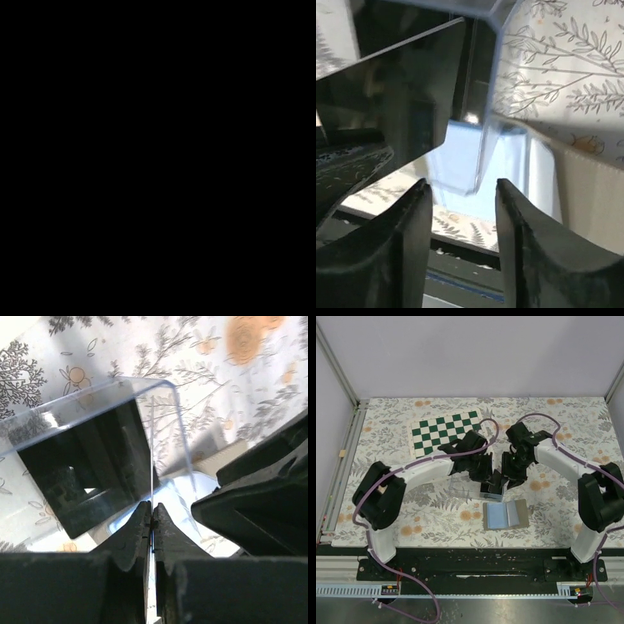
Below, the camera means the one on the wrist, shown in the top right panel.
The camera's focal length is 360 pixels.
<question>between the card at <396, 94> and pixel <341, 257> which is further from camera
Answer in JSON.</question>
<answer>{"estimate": "card at <396, 94>"}</answer>
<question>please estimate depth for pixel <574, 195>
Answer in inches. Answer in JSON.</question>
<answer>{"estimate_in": 8.6}</answer>
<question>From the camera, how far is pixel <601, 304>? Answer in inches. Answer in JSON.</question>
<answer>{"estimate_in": 1.7}</answer>
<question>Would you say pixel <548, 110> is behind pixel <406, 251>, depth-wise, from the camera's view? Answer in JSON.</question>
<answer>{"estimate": true}</answer>
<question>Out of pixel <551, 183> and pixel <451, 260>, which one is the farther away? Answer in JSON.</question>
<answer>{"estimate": "pixel <451, 260>"}</answer>
